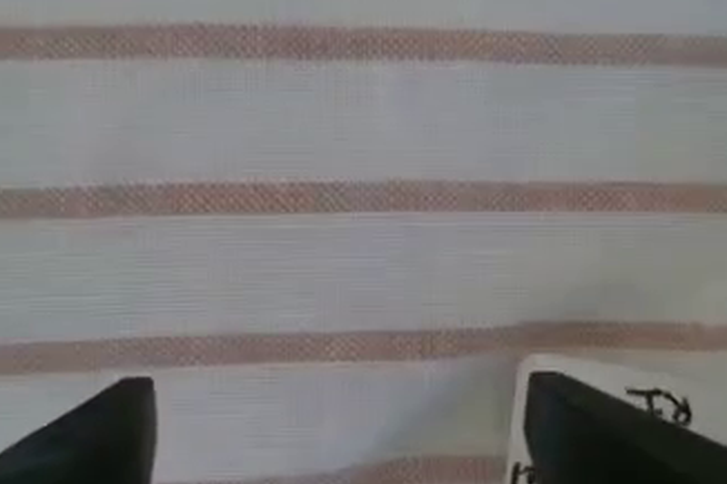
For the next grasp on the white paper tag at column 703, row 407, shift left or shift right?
right
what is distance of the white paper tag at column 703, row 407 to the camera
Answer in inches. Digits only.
6.5
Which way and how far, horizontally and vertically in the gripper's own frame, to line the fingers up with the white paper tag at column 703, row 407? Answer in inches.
right: 3.4, down: 1.0
